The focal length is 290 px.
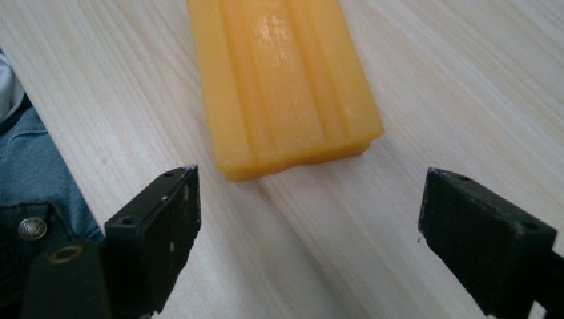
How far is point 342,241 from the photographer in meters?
0.142

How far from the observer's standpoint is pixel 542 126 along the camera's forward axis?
0.517 feet

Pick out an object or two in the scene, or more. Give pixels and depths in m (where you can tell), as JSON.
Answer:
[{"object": "blue denim garment", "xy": [33, 200]}, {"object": "orange ridged block", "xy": [282, 83], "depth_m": 0.130}]

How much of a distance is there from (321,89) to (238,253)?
0.087 meters

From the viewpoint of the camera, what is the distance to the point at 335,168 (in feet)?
0.495

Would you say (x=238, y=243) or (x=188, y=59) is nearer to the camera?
(x=238, y=243)

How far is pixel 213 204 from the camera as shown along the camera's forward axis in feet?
0.479

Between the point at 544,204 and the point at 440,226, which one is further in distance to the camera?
the point at 544,204

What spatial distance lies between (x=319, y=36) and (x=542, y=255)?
0.115 metres

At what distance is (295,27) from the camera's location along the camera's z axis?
137mm

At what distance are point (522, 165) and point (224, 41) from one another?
0.166m

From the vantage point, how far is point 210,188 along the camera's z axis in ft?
0.485

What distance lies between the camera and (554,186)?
15.0cm

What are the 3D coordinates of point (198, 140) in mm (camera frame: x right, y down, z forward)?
(-44, -10, 153)

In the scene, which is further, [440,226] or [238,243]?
[238,243]

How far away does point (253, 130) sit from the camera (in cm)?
12.4

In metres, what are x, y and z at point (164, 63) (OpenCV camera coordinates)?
(-0.067, -0.055, 0.164)

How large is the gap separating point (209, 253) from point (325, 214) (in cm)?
6.0
